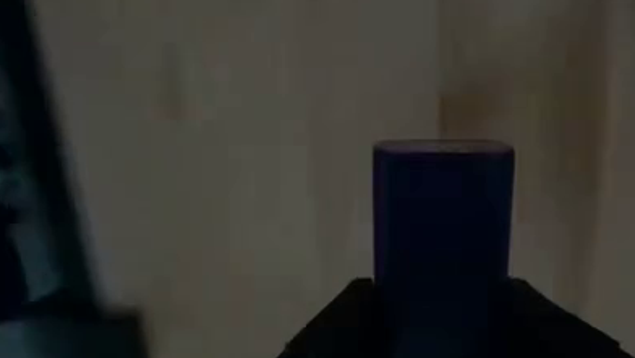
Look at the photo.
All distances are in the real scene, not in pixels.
direct distance point (609, 88)–point (368, 161): 7.7 cm
measured depth of point (368, 161): 17.5 cm
distance camera to point (213, 271): 20.8 cm
far object point (609, 88) vs point (337, 217): point (337, 217)
camera range to point (543, 269): 16.2 cm
3D distance between point (524, 63) and point (627, 272): 7.3 cm
true distance point (337, 217) to point (543, 269): 7.1 cm
point (524, 63) z distance from camera: 15.0 cm
